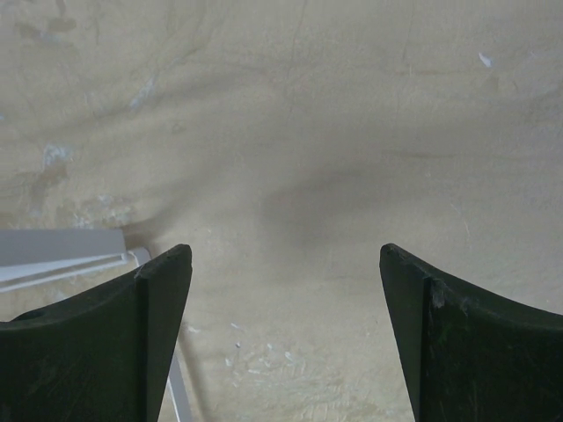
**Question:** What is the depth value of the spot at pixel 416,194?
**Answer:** That's 19.2 cm.

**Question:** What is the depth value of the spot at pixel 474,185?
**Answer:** That's 18.7 cm.

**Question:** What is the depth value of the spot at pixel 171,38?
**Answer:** That's 20.0 cm.

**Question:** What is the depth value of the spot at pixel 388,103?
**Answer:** That's 18.8 cm.

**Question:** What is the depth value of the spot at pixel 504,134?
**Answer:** That's 18.2 cm.

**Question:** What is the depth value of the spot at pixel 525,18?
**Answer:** That's 17.3 cm.

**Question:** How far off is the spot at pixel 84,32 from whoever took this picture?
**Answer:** Maybe 20.7 cm.

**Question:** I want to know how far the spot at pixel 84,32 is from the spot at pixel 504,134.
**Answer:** 25.0 cm or so.

